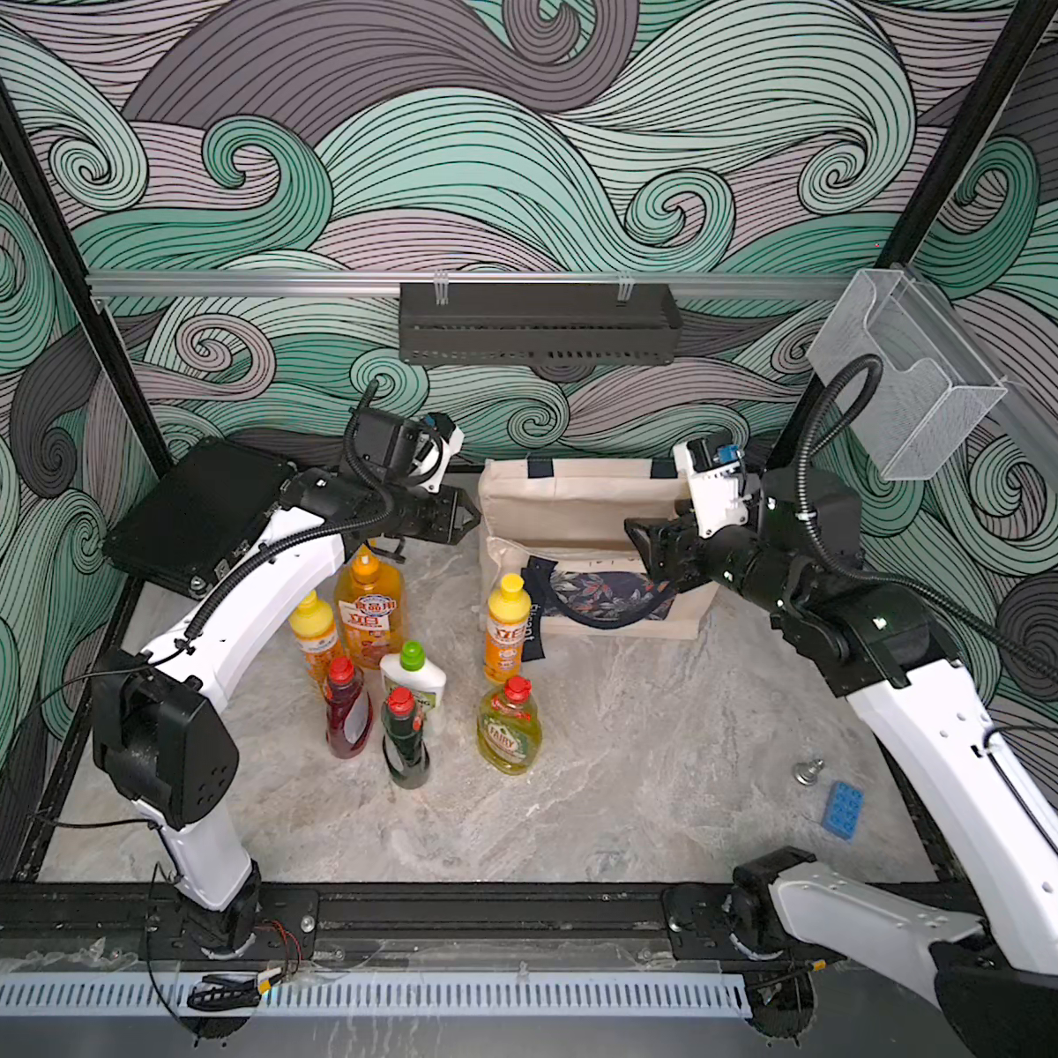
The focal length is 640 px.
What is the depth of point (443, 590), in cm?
106.4
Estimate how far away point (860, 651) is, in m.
0.447
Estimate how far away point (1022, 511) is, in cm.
75.2
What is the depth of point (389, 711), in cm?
73.8
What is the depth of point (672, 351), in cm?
92.7
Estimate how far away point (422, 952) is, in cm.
73.3
